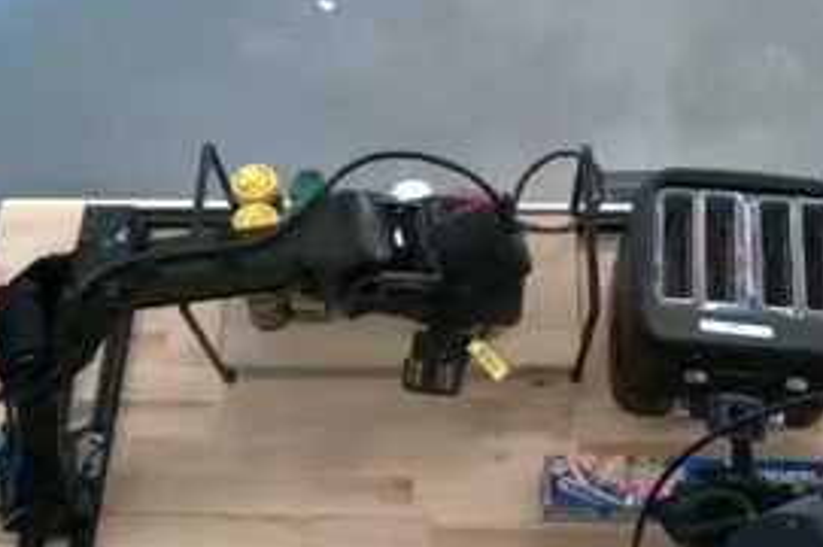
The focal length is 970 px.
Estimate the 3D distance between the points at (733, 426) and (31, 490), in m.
0.63
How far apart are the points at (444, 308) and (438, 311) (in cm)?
0.7
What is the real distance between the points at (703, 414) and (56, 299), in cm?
49.5
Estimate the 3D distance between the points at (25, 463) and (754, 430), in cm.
63.8
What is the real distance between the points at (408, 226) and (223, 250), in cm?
14.4
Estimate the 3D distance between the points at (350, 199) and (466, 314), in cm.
16.4
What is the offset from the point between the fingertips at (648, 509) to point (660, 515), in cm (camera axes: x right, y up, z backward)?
0.6, -0.2, 2.2
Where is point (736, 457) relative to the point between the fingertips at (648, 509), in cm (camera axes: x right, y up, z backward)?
5.6, 4.9, 6.5
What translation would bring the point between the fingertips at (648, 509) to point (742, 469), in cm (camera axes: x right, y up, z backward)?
5.9, 4.0, 6.9
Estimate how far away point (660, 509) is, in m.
0.79
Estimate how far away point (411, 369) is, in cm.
88.0
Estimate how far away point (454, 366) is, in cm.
87.0
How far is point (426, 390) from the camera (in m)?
0.88
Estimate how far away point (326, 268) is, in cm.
69.6
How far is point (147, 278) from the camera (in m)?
0.68
